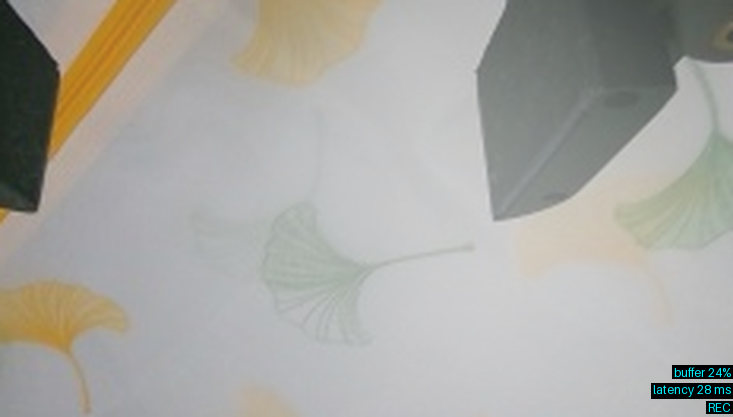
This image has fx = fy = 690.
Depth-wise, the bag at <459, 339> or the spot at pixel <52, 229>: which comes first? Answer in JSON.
{"estimate": "spot at pixel <52, 229>"}
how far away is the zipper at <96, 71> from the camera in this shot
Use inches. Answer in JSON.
{"estimate_in": 6.3}
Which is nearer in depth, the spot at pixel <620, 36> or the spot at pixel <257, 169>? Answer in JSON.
{"estimate": "spot at pixel <620, 36>"}
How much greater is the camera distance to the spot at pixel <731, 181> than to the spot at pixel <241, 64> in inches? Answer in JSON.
{"estimate_in": 1.0}
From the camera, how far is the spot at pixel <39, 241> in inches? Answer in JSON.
{"estimate_in": 7.6}
